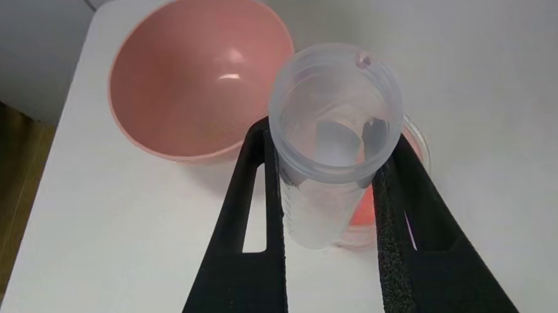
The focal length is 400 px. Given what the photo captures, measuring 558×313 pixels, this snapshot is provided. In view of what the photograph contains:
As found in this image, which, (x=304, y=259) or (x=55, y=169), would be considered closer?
(x=304, y=259)

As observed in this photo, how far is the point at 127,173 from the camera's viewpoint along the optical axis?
38.0cm

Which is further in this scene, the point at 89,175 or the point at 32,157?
the point at 32,157

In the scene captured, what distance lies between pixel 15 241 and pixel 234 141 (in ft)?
3.971

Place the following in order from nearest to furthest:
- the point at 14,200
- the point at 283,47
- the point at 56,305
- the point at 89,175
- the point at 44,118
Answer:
1. the point at 283,47
2. the point at 56,305
3. the point at 89,175
4. the point at 44,118
5. the point at 14,200

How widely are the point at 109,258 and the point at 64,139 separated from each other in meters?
0.135

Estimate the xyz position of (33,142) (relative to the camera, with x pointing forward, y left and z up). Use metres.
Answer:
(1.359, 0.824, 0.047)

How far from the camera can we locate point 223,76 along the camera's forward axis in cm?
38.1

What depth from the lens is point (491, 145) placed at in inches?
12.83

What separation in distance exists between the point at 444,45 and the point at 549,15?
99 millimetres

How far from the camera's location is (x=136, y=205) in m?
0.367

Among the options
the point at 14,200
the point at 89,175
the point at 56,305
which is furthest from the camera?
the point at 14,200

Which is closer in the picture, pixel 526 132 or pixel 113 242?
pixel 526 132

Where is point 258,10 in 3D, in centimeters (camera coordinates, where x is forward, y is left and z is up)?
(32.1, 1.6, 11.9)

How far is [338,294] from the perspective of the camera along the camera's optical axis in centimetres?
31.0

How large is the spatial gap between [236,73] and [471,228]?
0.802ft

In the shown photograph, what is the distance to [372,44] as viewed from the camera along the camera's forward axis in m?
0.377

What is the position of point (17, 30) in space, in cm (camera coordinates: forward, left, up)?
(53.3, 34.8, 16.8)

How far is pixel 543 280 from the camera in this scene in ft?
0.941

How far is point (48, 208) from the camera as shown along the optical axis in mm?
382

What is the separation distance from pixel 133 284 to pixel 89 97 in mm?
199

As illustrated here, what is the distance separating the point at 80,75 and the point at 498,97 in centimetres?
41.4

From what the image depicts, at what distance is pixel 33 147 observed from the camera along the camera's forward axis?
135.2 centimetres
